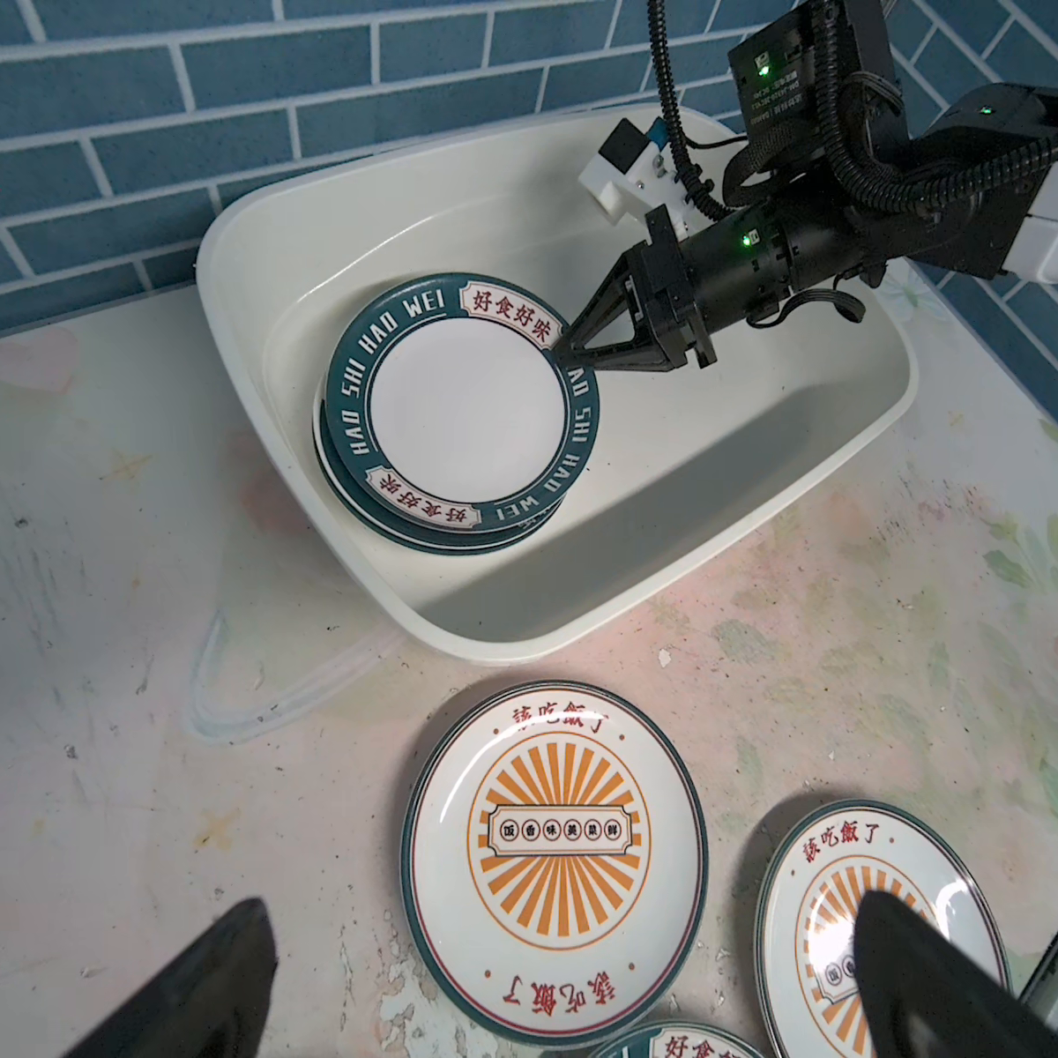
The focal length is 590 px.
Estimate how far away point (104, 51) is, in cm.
31.9
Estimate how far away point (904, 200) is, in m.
0.28
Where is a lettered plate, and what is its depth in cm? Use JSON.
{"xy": [551, 835], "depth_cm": 35.2}
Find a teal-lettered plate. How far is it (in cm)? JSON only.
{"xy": [457, 416], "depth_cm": 40.9}
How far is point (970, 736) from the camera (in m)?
0.46
